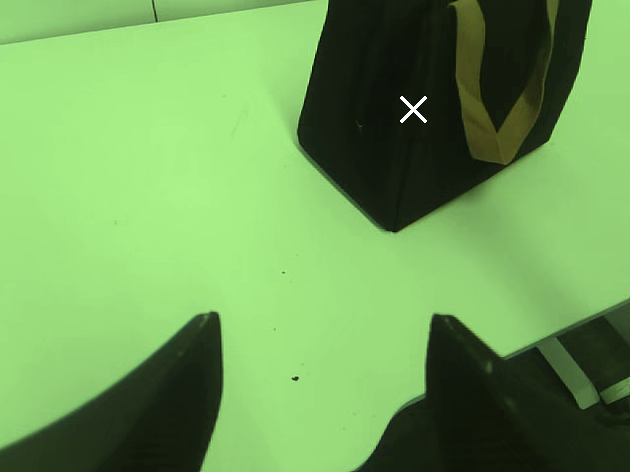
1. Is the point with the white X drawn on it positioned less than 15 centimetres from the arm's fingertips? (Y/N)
N.
